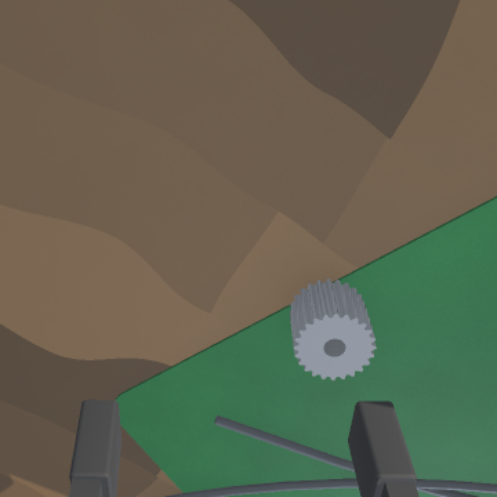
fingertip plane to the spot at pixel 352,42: 7.3 cm
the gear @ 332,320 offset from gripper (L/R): 2.9 cm to the right
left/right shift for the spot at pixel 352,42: 3.1 cm to the right
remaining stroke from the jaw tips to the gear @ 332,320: 4.3 cm
